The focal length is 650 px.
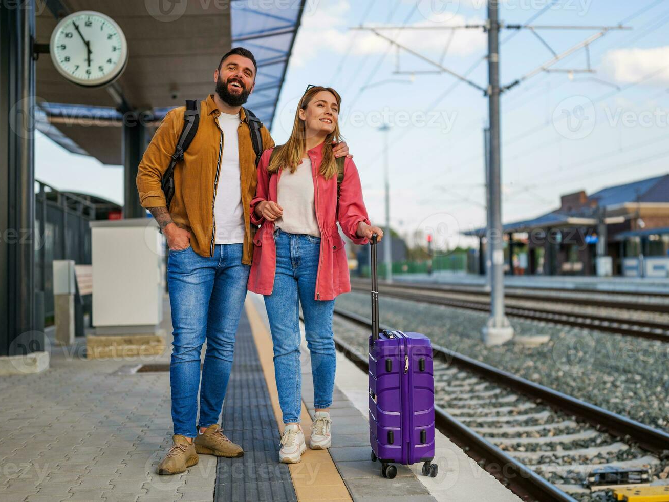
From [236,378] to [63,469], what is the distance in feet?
9.61

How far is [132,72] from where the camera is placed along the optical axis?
10.2 metres

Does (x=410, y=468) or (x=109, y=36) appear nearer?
(x=410, y=468)

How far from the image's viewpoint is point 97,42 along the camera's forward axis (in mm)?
6992

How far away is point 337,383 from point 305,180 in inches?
115

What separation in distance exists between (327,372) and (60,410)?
230 cm

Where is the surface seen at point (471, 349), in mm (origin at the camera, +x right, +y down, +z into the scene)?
(2210, 1593, 10420)

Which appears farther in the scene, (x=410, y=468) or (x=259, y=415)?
(x=259, y=415)

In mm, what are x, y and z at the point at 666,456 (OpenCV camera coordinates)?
(2309, 1429, 4474)

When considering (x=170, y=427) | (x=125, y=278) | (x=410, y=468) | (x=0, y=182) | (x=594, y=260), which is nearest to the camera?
(x=410, y=468)

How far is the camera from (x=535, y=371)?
820 cm

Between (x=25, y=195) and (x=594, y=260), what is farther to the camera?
(x=594, y=260)

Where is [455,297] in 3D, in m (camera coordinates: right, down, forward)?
(4.56, 1.76, 24.21)

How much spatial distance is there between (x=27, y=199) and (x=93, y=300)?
60.6 inches

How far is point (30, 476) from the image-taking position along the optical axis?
3.13 m

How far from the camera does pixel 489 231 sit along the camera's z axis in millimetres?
12066

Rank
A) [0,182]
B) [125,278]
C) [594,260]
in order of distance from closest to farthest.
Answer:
[0,182] → [125,278] → [594,260]

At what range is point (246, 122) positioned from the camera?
11.9 feet

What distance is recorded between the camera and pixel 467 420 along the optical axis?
5780 mm

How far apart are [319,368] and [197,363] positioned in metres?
0.66

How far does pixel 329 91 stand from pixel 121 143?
12475 mm

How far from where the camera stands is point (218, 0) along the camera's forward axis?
7.51 meters

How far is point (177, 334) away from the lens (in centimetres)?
336
